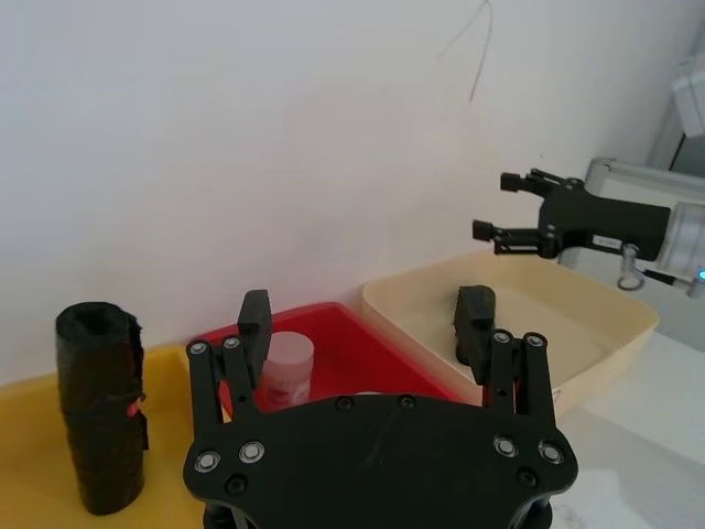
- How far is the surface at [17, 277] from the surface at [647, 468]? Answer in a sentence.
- It's about 62.7 cm.
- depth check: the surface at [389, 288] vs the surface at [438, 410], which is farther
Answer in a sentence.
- The surface at [389, 288] sits farther back.
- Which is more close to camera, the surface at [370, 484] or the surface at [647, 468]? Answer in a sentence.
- Pretty sure it's the surface at [370, 484].
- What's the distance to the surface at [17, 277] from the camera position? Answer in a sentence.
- I'd estimate 31.2 cm.
